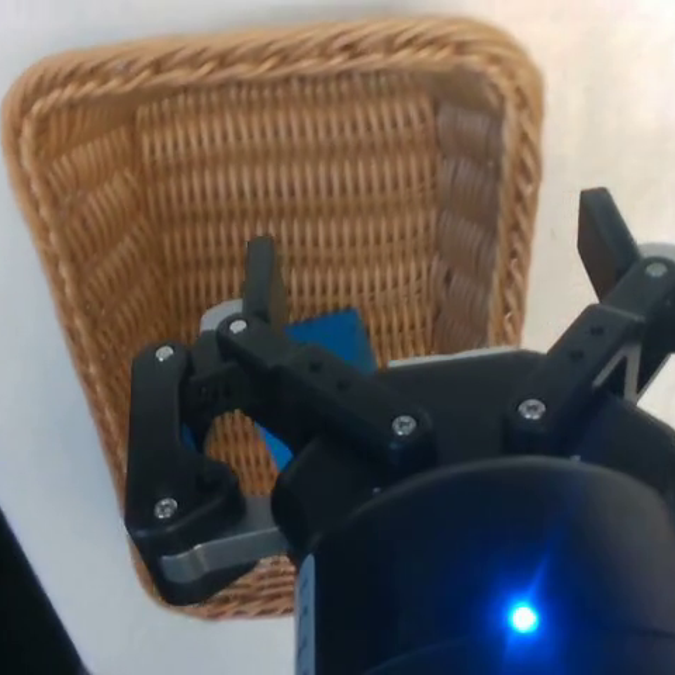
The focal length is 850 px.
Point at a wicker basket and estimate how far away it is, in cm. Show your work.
Pixel: (373, 144)
Edges: (53, 287), (540, 121)
Size in pixels = √((540 - 53)² + (287 - 121)²) = 515 px
Real size ≈ 19.6 cm
Depth = focal length · real size / size in pixels = 850 · 19.6 / 515 = 32.3 cm
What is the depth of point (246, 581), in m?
0.460
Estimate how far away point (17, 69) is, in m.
0.361
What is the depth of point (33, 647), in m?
1.638
